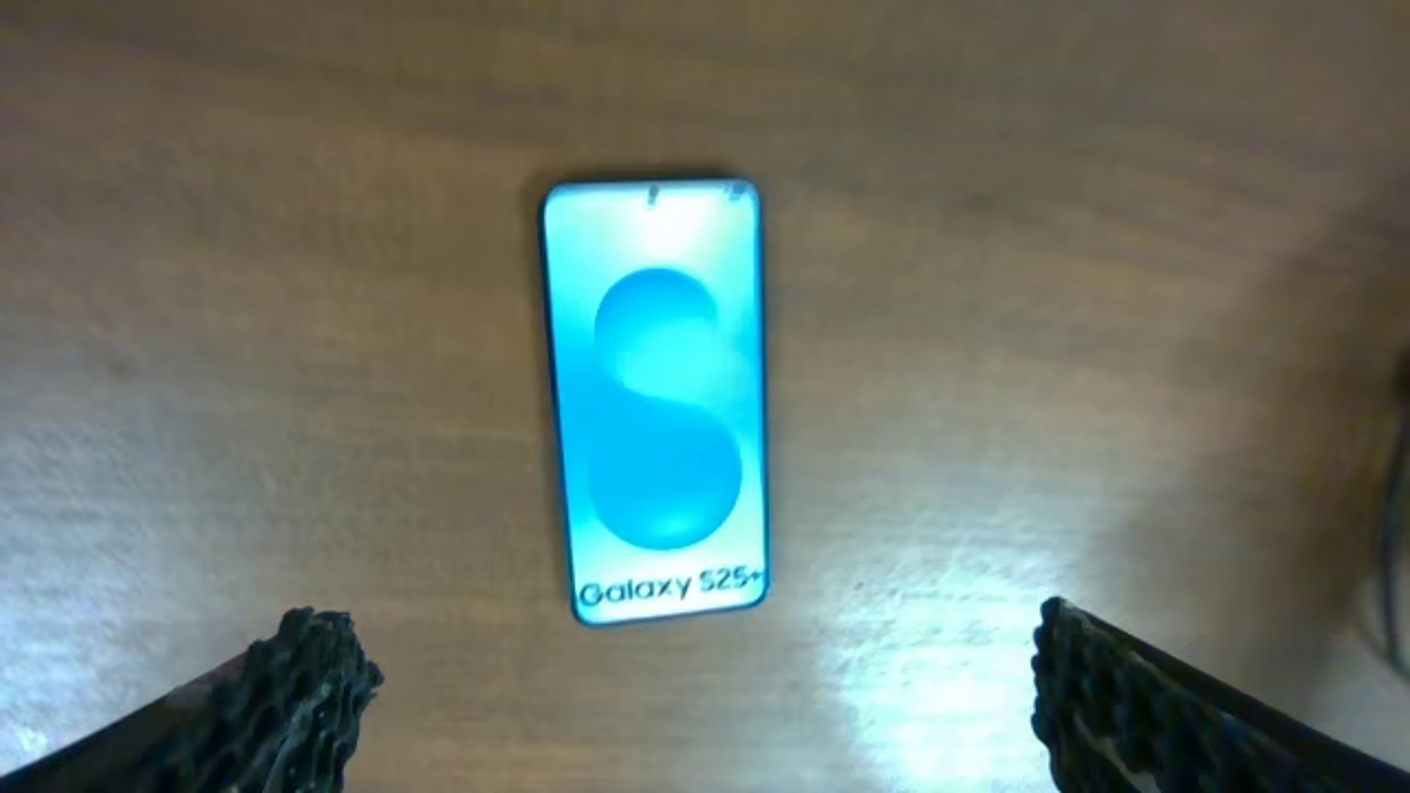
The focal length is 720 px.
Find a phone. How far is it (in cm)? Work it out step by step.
Pixel: (653, 243)
Endpoints: (649, 182), (661, 616)
Apparent size = √((661 − 649)² + (616 − 182)²) = 434 px
Real size ≈ 15.7 cm
Distance = focal length × real size / apparent size = 720 × 15.7 / 434 = 26.0 cm
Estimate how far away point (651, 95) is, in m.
0.241
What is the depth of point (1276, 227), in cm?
29.9
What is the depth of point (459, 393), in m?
0.248
